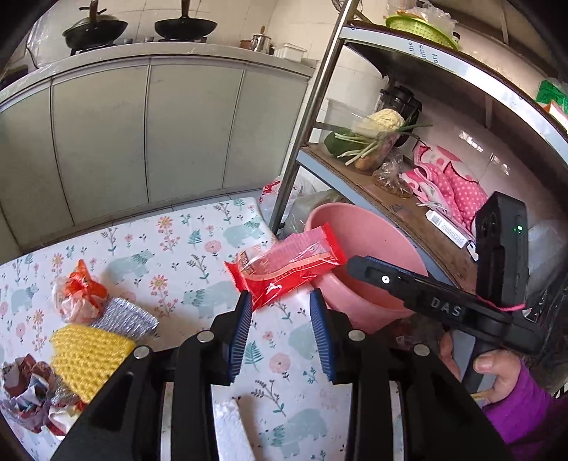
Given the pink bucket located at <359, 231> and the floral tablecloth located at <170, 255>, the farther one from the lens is the pink bucket.
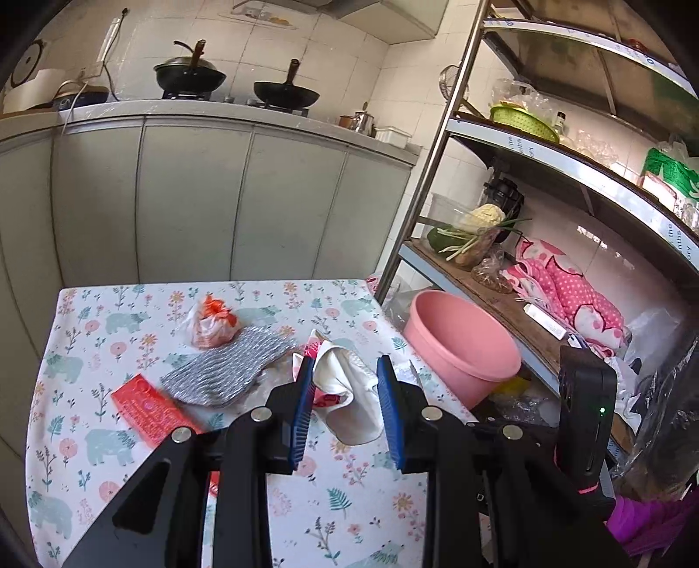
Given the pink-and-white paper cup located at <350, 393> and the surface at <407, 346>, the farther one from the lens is the surface at <407, 346>.
